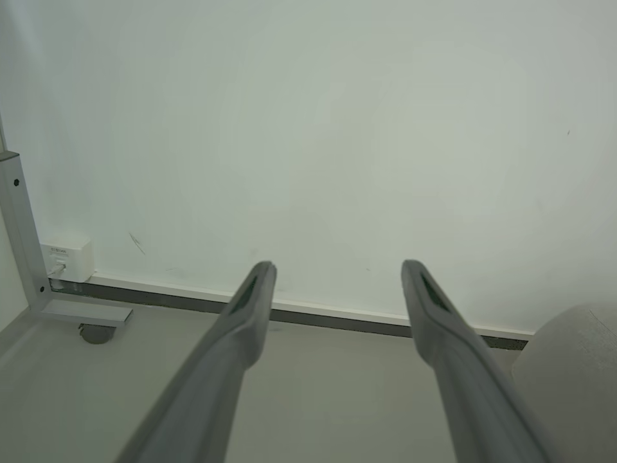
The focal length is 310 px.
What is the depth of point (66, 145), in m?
0.595
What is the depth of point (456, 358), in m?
0.070
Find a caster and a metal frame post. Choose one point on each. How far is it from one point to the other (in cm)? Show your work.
Caster: pixel (94, 333), depth ≈ 63.0 cm
Metal frame post: pixel (18, 224), depth ≈ 51.7 cm
Gap across the image ≈ 22.5 cm
Depth gap = 63.0 − 51.7 = 11.3 cm
Straight-line distance = √(gap across the image² + depth gap²) = √(22.5² + 11.3²) = 25.2 cm
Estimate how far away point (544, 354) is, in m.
0.595
